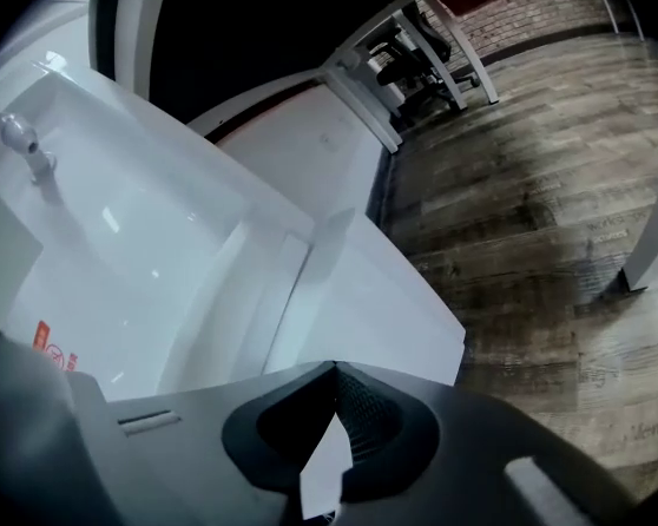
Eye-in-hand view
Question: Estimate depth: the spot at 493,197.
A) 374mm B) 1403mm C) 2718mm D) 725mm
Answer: A

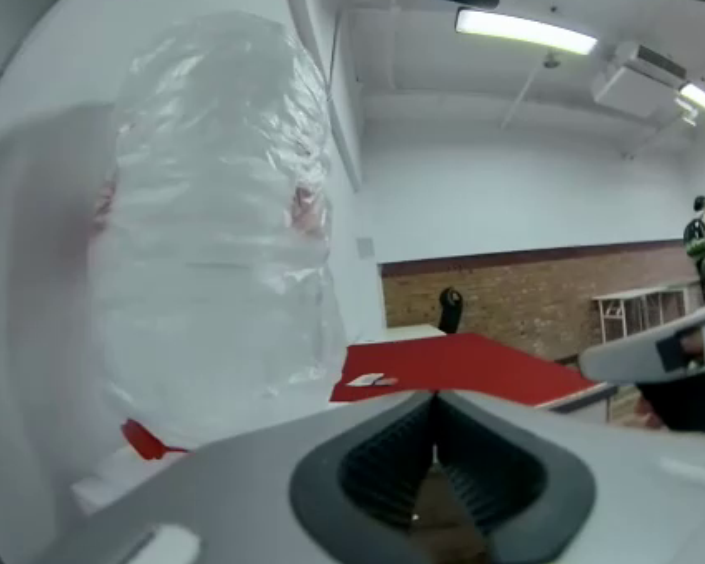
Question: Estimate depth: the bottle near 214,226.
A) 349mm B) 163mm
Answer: B

